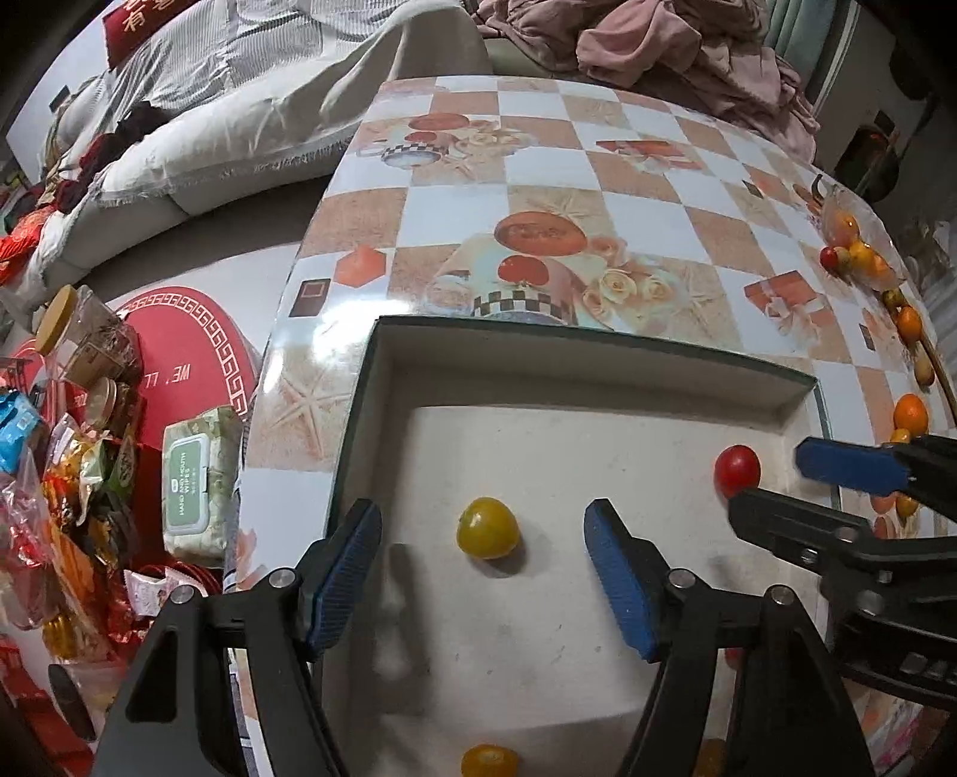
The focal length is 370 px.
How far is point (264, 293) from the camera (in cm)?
85.9
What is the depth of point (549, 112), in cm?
26.1
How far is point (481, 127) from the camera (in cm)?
24.6
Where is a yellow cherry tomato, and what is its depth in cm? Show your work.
Location: (486, 532)
Edge pixels: (461, 516), (517, 544)
Apparent span = √((517 - 461)² + (544 - 516)²) = 63 px
Physical span ≈ 2.2 cm
Depth = focal length · physical span / apparent span = 370 · 2.2 / 63 = 12.9 cm
